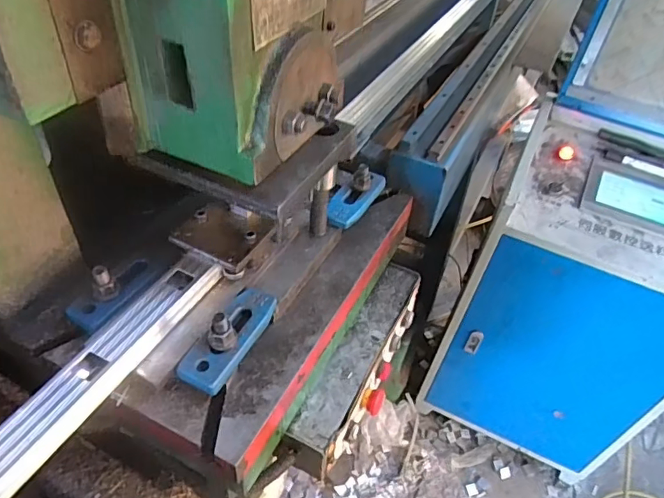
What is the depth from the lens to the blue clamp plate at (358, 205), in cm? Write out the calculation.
Edge pixels: (377, 173), (329, 225)
True size parallel to the image plane ≈ 10.8 cm
Size in the image = √((377 - 329)² + (225 - 173)²) = 71 px
Focal length ≈ 510 px
Depth = focal length × true size / size in the image = 510 × 10.8 / 71 = 77.6 cm
